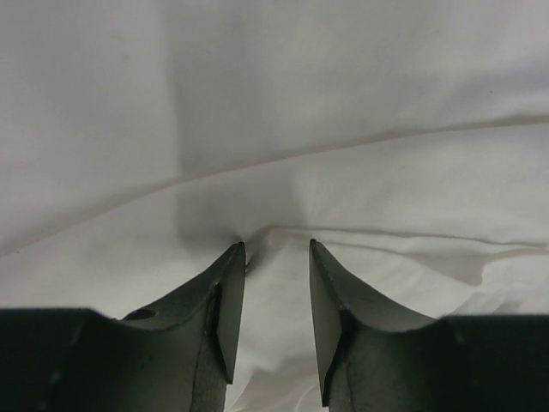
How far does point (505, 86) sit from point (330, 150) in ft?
0.263

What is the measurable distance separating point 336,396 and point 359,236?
101 millimetres

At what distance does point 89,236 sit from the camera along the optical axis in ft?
0.461

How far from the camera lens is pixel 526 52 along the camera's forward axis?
0.446 ft

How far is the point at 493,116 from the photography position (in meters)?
0.148

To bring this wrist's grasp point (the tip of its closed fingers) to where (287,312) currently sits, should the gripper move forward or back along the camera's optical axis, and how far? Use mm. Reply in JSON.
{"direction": "forward", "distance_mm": 34}

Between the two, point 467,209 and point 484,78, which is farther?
point 467,209

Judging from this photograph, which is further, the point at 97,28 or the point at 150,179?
the point at 150,179

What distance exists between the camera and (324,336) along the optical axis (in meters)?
0.098

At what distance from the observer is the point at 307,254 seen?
0.166m

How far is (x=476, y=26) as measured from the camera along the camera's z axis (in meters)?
0.128

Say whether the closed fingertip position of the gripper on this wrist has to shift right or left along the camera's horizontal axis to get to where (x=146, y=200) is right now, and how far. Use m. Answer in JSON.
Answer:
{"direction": "left", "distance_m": 0.053}

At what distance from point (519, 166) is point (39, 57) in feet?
0.676

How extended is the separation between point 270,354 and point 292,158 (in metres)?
0.123

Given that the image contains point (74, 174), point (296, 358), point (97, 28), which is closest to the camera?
point (97, 28)

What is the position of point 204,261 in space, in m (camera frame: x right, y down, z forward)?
(-0.035, 0.025, 0.157)

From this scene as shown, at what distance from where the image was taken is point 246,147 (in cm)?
13.4

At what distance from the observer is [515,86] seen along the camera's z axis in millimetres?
142

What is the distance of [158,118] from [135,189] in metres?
0.031

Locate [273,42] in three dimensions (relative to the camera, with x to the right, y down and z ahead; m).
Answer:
(-0.002, -0.058, 0.118)

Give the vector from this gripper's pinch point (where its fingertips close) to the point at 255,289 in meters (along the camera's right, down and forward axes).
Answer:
(-0.011, 0.023, 0.022)

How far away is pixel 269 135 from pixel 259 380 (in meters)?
0.156

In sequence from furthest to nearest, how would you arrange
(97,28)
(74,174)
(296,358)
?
(296,358)
(74,174)
(97,28)

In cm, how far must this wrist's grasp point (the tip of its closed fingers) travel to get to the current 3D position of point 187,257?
4.1

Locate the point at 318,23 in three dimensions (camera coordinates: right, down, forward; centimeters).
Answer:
(1.4, -6.5, 11.7)

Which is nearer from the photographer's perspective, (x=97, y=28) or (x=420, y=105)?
(x=97, y=28)

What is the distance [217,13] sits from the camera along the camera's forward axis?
11.0 cm
